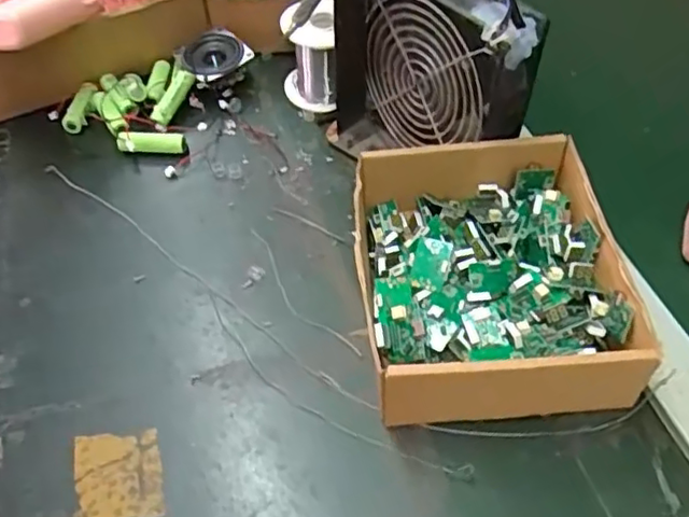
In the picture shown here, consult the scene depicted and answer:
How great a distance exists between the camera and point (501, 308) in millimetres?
375

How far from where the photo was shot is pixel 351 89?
0.51 meters

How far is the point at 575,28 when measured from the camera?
2.664 feet

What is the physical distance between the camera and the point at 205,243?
44.4 cm

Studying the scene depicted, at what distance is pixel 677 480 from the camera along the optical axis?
33.9 cm

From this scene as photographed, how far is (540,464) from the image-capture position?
0.34m

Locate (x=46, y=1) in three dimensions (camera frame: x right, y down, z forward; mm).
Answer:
(-213, -183, 476)

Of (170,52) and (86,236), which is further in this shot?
(170,52)

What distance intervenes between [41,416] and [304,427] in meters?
0.15

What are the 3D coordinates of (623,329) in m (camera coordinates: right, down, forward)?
(0.147, 0.037, 0.355)

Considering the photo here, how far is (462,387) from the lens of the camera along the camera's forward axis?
332 millimetres

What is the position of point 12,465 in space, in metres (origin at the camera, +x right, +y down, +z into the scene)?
(-0.176, 0.110, 0.352)

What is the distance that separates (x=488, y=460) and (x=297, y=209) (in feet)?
0.69

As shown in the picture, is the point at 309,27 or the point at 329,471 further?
the point at 309,27

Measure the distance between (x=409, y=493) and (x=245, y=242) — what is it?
194 mm

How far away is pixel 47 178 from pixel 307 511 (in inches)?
12.27

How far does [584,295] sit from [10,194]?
1.294 feet

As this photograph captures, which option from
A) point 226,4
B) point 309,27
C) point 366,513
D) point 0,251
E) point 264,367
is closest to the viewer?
point 366,513

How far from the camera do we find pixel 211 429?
362 millimetres

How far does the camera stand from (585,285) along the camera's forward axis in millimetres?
383

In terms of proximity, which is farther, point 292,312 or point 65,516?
point 292,312

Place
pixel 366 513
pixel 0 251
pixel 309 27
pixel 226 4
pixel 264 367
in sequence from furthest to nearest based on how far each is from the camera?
1. pixel 226 4
2. pixel 309 27
3. pixel 0 251
4. pixel 264 367
5. pixel 366 513

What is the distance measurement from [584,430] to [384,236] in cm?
15.8
